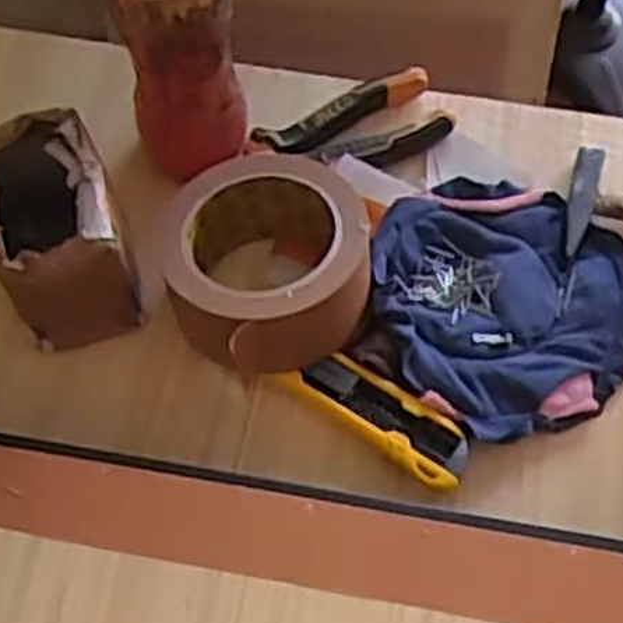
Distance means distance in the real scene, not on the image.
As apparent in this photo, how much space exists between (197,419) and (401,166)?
0.609 feet

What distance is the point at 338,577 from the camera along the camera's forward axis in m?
0.457

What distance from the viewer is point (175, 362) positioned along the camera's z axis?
1.786 feet

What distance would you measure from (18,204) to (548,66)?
0.782m

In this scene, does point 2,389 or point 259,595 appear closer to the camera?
point 259,595

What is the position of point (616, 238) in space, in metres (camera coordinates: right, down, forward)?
(0.169, -0.041, 0.578)

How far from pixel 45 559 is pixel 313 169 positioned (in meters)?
0.235

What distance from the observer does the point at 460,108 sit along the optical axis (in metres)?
0.614

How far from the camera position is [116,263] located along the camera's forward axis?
498 mm

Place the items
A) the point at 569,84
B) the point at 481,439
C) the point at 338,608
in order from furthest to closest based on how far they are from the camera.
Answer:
the point at 569,84 → the point at 481,439 → the point at 338,608

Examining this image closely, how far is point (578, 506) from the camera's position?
0.525 metres

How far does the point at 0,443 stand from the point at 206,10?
0.744ft

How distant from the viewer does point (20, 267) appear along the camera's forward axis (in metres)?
0.485

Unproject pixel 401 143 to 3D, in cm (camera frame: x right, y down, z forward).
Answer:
(5.2, -9.6, 59.5)

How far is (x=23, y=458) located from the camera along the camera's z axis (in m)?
0.483

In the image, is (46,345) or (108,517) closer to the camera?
(108,517)

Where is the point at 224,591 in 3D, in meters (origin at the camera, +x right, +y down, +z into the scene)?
(-0.039, 0.124, 0.457)

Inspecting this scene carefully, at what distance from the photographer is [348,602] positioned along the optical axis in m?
0.453

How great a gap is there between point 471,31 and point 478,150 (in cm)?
56.1

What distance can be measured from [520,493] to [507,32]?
0.745 m

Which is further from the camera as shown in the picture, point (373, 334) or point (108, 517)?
point (373, 334)

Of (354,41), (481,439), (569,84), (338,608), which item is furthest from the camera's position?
(569,84)

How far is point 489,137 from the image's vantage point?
1.993 feet
